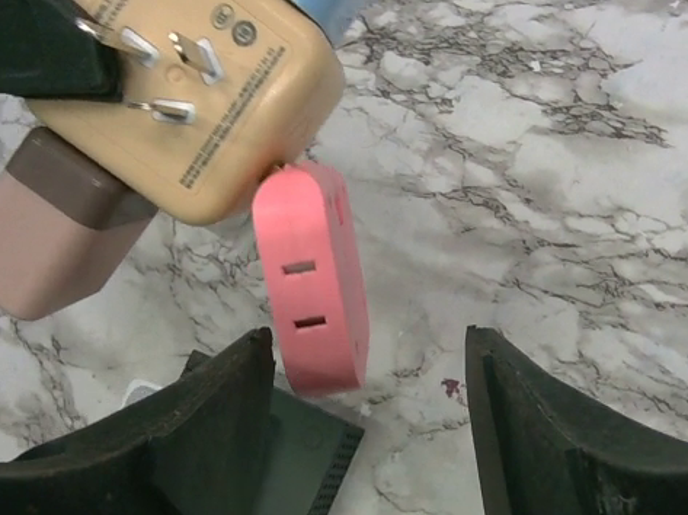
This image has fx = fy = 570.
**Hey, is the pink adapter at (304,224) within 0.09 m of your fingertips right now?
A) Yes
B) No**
A) Yes

